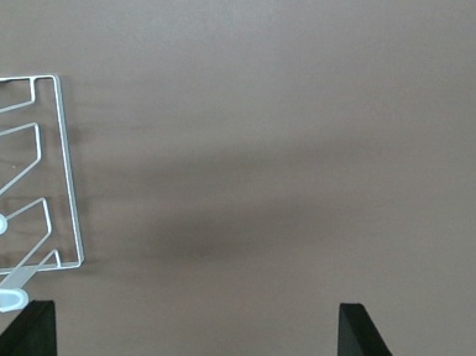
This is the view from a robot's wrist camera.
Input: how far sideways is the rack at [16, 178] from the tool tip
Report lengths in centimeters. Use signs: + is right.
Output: -23.4
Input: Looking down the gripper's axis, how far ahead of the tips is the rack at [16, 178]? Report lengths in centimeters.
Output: 38.0
